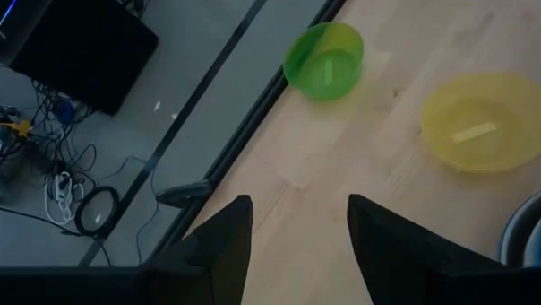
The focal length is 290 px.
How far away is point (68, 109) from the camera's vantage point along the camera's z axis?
201.5cm

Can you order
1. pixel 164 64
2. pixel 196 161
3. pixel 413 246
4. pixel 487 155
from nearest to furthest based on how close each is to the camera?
pixel 413 246 < pixel 487 155 < pixel 196 161 < pixel 164 64

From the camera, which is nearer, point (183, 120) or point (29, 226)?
point (183, 120)

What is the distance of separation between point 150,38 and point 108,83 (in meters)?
0.39

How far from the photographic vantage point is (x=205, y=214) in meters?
0.47

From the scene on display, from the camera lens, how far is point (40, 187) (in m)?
1.95

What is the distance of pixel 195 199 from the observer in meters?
0.47

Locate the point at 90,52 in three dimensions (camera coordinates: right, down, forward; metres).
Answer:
(-0.989, -0.549, 1.614)

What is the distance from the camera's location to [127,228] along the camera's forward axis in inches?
58.87

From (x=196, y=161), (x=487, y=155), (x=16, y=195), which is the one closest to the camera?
(x=487, y=155)

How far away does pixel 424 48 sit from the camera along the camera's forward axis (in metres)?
0.41

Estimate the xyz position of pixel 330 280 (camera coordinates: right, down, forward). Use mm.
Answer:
(74, 160, 357)

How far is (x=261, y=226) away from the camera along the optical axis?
16.49 inches

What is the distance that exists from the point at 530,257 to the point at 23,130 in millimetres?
2392

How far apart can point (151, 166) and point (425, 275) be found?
1660 millimetres

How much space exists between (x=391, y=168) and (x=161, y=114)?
5.071ft

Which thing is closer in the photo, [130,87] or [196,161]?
[196,161]

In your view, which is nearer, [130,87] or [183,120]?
[183,120]

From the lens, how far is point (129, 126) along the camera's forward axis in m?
1.76

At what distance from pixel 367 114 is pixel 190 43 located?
1642 mm

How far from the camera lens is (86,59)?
161.1cm

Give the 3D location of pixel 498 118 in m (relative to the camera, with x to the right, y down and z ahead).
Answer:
(0.271, -0.040, 0.337)

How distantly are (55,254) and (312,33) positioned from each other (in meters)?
1.95
